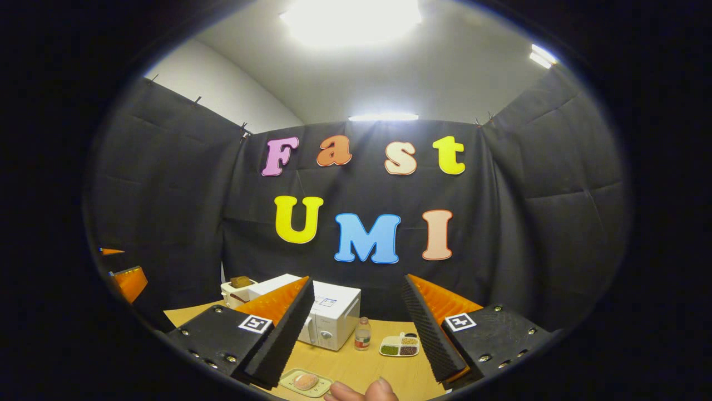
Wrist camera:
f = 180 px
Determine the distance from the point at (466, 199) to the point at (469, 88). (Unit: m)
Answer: 2.247 m.
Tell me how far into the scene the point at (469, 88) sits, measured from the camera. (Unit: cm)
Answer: 163.3 cm.
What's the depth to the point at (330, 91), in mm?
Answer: 2283 mm.
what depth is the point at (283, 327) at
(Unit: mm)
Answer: 67 mm.
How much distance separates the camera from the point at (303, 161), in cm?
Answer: 111.8 cm.
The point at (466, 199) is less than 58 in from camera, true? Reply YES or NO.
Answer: YES.
